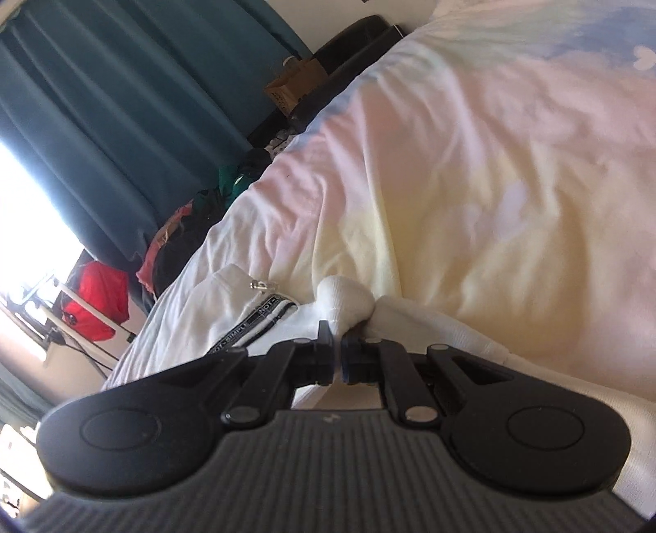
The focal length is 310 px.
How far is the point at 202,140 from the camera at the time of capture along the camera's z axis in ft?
4.346

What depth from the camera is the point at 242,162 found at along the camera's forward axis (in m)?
1.110

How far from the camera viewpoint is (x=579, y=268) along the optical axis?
0.375ft

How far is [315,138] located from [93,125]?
1.337m

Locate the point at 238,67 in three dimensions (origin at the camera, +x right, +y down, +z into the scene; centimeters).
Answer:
(-50.4, -98.7, 133.3)

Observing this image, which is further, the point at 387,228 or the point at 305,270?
the point at 305,270

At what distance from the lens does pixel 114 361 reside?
84.9 cm

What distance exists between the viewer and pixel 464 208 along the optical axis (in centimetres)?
19.4

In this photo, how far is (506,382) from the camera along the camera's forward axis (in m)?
0.062

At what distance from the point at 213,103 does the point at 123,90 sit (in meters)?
0.492

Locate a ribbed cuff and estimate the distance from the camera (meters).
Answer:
(345, 304), 0.131 meters

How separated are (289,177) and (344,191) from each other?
14.4cm

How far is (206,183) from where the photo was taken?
1384 mm

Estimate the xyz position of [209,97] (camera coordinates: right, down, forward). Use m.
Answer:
(-0.616, -0.772, 1.268)

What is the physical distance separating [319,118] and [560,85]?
0.418m

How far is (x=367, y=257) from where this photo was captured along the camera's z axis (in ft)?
0.713

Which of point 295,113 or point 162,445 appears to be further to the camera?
point 295,113

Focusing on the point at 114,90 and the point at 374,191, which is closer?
the point at 374,191
